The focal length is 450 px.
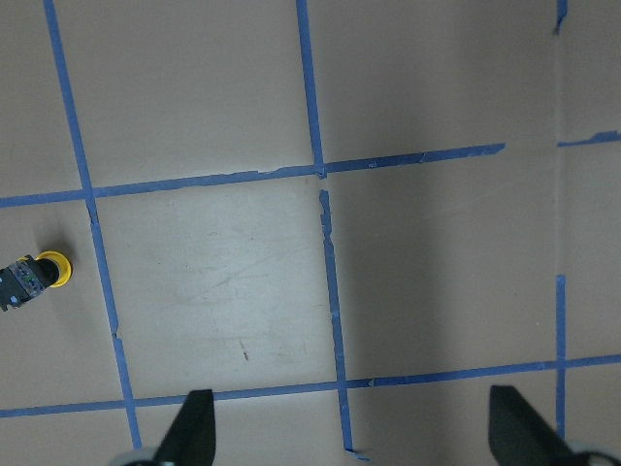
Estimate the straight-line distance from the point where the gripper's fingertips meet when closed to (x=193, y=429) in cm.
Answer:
6.0

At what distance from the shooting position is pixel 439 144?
0.452m

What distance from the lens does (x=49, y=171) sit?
0.459 metres

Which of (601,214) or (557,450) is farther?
(601,214)

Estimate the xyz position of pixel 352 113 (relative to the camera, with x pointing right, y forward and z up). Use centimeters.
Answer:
(3.8, 44.7, 11.9)

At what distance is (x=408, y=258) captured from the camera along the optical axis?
1.550 feet

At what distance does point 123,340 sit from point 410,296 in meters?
0.316

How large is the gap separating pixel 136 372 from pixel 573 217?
0.497 metres

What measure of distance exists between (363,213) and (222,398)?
25.9 cm

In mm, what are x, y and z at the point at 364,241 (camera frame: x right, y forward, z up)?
(52, 470, -9)

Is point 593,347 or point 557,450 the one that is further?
point 593,347

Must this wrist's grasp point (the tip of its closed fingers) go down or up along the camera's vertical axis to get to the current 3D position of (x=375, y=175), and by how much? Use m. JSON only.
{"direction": "up", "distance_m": 0.117}

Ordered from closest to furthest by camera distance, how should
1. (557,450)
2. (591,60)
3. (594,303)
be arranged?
1. (557,450)
2. (591,60)
3. (594,303)

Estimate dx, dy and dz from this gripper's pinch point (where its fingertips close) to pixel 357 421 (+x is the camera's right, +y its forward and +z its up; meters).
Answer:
(0.036, 0.345, -0.155)

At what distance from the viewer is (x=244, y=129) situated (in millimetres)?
451

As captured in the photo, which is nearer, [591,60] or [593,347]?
[591,60]

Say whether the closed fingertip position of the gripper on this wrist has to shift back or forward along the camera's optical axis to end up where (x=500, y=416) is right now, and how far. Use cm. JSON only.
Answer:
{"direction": "back", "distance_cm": 2.4}

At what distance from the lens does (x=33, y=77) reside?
443 millimetres

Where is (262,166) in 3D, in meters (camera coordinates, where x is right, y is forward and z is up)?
(-0.053, 0.457, 0.067)

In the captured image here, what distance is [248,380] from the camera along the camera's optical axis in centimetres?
49.7

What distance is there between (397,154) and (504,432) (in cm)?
35.0

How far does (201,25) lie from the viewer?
434 mm

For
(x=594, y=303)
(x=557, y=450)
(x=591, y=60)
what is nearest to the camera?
(x=557, y=450)

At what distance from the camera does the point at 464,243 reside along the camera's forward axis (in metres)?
0.469

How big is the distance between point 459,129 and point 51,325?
1.571 ft

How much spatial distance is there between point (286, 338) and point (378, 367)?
0.106 m

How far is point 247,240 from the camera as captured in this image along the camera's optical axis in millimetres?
470
